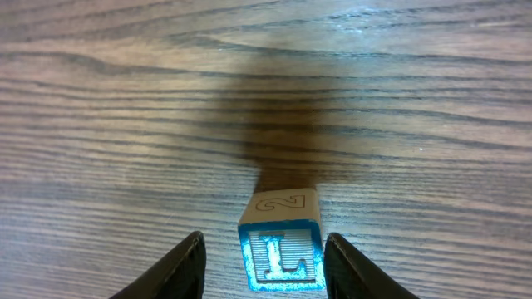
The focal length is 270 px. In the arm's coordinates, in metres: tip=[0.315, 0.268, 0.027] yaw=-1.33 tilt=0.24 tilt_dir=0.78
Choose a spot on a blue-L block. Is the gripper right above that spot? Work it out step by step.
Blue-L block: pixel (279, 247)
Spot straight below the gripper: (263, 244)
Gap right in the picture ≈ 0.006 m
Gap up in the picture ≈ 0.000 m
Picture right, in the arm's axes = (cos(yaw), sin(yaw)) = (cos(-1.33), sin(-1.33)) = (0.238, -0.971)
Picture up, in the arm's axes = (-sin(yaw), cos(yaw)) = (0.971, 0.238)
Move = gap right * picture right + gap up * picture up = 0.006 * (0.238, -0.971) + 0.000 * (0.971, 0.238) = (0.001, -0.006) m
Target = tip + move = (0.315, 0.268) + (0.001, -0.006) = (0.316, 0.262) m
Distance to move = sqrt(0.001^2 + (-0.006)^2) = 0.006 m
Lined up (within 0.02 m)? 0.006 < 0.02, so yes
